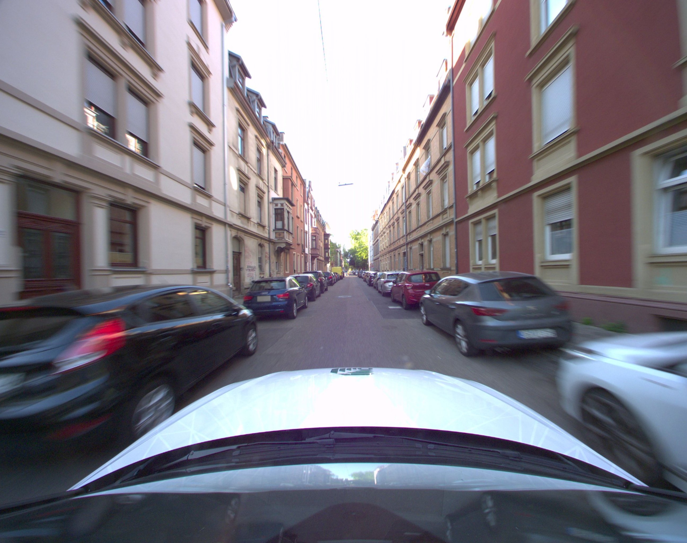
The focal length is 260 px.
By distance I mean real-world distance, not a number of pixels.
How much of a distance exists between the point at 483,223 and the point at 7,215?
13759mm

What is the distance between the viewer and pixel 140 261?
7.79 metres

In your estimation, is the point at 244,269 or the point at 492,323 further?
the point at 244,269

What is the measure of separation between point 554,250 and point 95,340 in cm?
1020

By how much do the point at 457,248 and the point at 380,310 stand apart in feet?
22.2

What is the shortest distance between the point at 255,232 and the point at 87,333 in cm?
1521

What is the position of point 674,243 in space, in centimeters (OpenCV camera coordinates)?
(620, -50, 489)

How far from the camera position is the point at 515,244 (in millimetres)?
9042

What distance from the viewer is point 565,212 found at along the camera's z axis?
713 centimetres

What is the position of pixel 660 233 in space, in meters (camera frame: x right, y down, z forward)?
(6.14, -0.70, 5.06)

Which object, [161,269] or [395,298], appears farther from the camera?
[395,298]

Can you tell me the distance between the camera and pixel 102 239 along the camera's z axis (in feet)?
21.3

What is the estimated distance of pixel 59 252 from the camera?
5674mm

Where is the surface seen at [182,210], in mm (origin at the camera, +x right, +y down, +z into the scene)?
(-6205, -2211, 9604)

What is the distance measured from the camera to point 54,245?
5566 millimetres

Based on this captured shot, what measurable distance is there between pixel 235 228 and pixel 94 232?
7852mm

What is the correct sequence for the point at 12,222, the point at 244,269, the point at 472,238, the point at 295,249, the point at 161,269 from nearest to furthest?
the point at 12,222 < the point at 161,269 < the point at 472,238 < the point at 244,269 < the point at 295,249

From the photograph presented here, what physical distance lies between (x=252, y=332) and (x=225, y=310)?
103 cm

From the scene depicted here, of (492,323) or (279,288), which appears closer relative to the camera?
(492,323)

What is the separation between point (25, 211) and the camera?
5.07 meters

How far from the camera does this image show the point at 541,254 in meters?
7.90

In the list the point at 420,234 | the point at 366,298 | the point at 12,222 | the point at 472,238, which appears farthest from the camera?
the point at 420,234

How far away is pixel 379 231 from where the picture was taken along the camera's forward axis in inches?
1942
